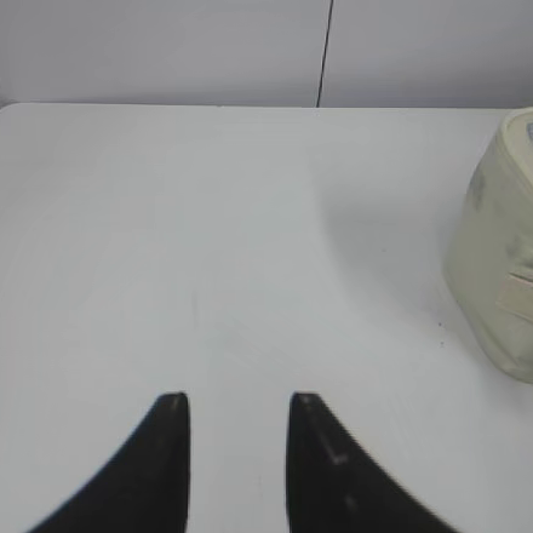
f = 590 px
The forward distance from the fingertips along the approach axis to the bag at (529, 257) is 27 cm.
Relative to my fingers, the bag is on my right.
